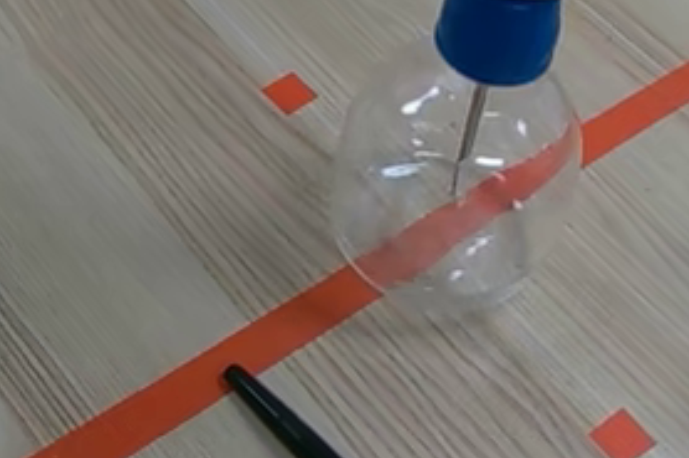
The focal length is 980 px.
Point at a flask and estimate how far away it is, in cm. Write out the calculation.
Pixel: (459, 157)
Edges: (378, 71), (578, 138)
Apparent size = √((578 − 378)² + (138 − 71)²) = 211 px
Real size ≈ 7.7 cm
Distance = focal length × real size / apparent size = 980 × 7.7 / 211 = 35.8 cm
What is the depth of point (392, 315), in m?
0.39
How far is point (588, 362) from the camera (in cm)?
39.5
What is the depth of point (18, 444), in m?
0.34
